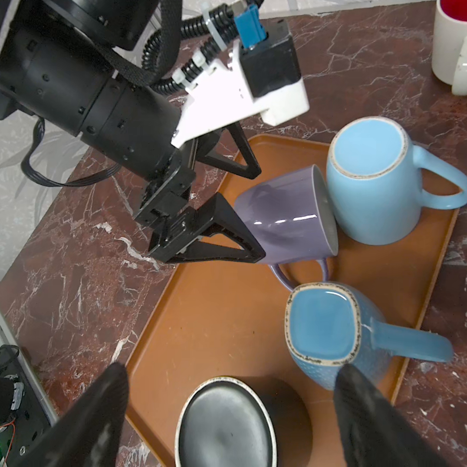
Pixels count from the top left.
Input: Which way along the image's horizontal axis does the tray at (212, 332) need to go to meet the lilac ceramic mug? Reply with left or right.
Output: Right
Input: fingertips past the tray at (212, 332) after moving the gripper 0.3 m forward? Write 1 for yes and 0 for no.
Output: 1
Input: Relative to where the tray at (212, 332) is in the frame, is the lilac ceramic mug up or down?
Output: Up
